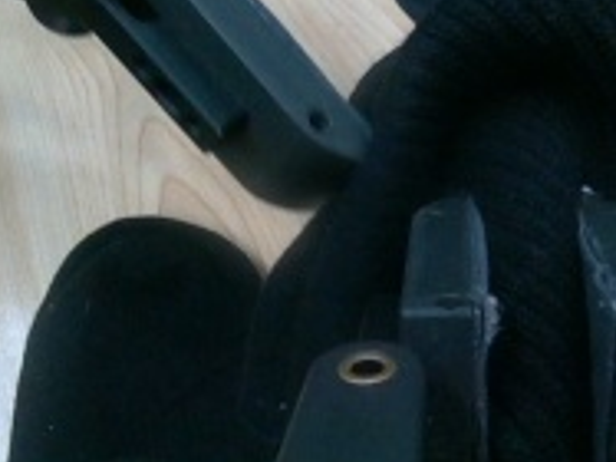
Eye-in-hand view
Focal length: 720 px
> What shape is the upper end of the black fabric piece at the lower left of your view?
It is rounded, like a smooth dome.
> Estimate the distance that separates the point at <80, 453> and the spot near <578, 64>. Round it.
17 cm
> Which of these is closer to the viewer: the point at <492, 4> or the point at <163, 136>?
the point at <492, 4>
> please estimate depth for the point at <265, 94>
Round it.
10 cm
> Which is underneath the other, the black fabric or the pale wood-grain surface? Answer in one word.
Surface
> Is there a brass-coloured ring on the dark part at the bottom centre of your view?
Yes, there is.
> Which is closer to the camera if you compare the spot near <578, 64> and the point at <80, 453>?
the spot near <578, 64>
